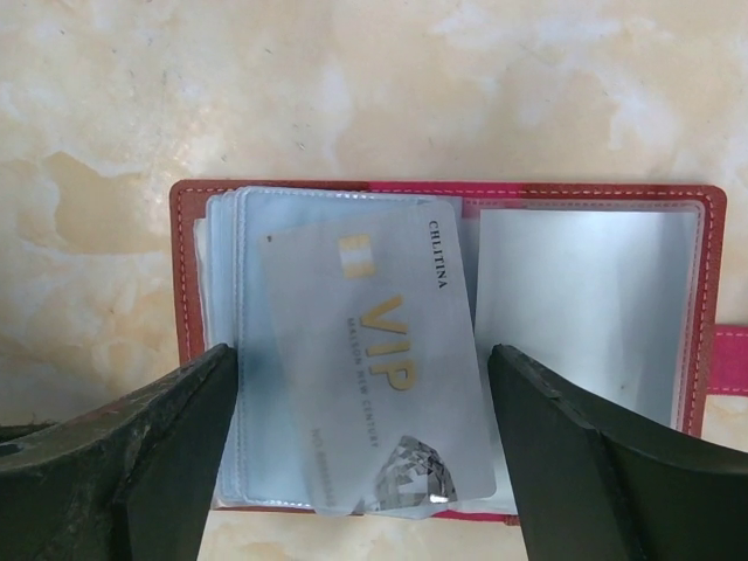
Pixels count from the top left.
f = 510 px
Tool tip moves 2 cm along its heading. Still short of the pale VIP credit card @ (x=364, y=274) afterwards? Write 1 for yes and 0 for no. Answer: 0
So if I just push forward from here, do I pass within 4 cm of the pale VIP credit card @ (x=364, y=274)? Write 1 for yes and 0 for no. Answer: 1
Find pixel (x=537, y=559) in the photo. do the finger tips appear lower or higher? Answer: higher
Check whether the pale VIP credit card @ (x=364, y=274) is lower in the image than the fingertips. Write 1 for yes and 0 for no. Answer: 0
